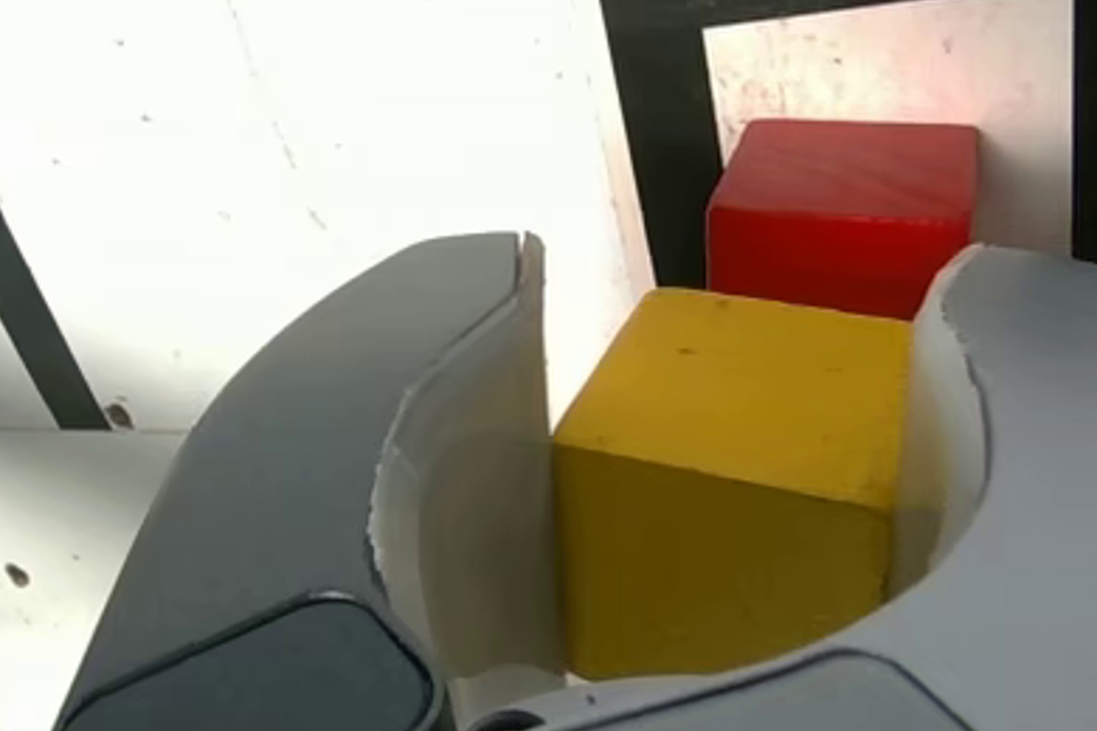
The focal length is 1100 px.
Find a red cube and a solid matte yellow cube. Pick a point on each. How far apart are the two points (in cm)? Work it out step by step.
Red cube: pixel (845, 217), depth ≈ 16.9 cm
Solid matte yellow cube: pixel (707, 558), depth ≈ 12.1 cm
Gap in the image plane ≈ 5.2 cm
Depth gap = 16.9 − 12.1 = 4.8 cm
Distance = √(gap in the image plane² + depth gap²) = √(5.2² + 4.8²) = 7.1 cm
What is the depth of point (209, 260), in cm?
26.8
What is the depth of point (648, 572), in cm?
12.5
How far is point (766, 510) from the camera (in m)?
0.12
